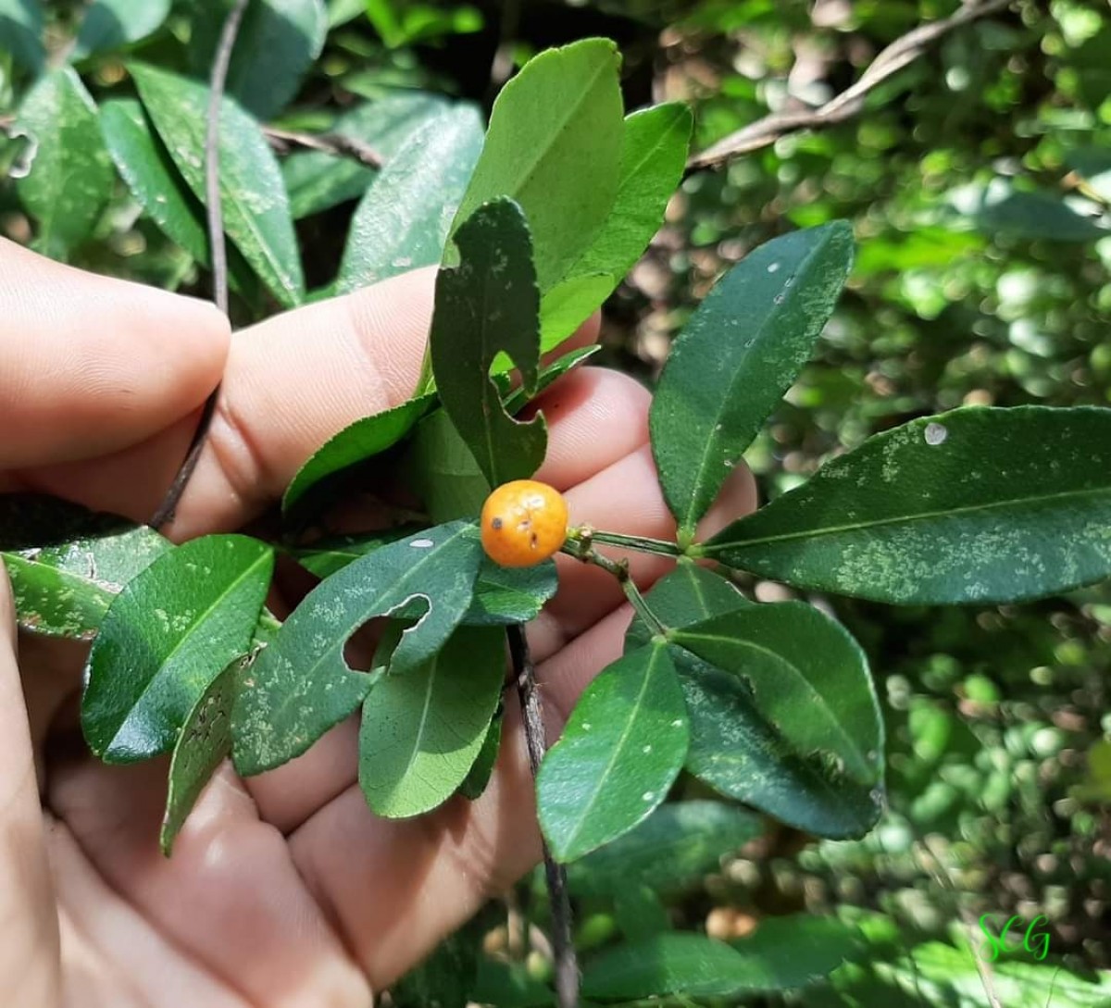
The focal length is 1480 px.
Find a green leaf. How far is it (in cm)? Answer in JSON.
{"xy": [742, 361], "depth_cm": 19.3}
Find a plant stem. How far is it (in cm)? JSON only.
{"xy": [628, 541], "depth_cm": 19.0}
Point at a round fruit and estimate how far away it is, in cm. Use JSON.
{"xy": [523, 523], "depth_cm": 16.8}
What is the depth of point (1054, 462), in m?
0.17
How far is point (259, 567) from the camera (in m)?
0.20
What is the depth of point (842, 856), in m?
0.27
